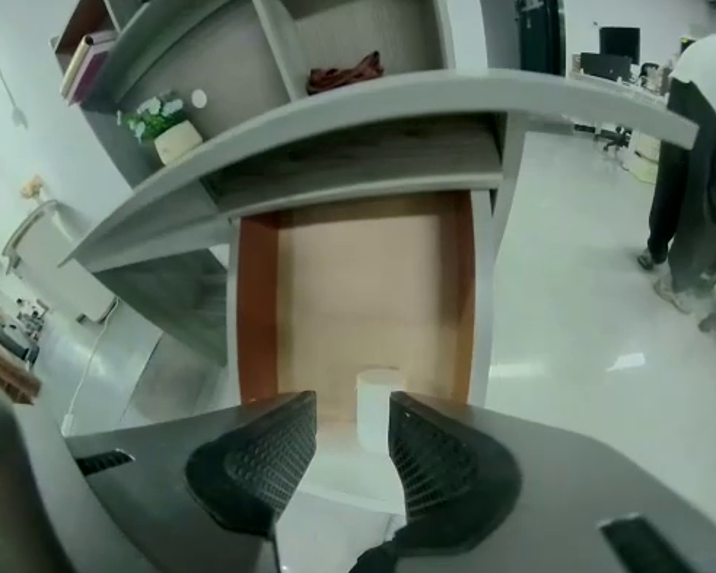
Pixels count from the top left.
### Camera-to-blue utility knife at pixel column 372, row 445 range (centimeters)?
not found

### Give the depth of the open wooden desk drawer at pixel column 255, row 299 relative to the camera. I need it in centimeters.
approximately 18.2 centimetres

### From the camera, how far is pixel column 274, row 337 (centimeters)?
approximately 20.4 centimetres

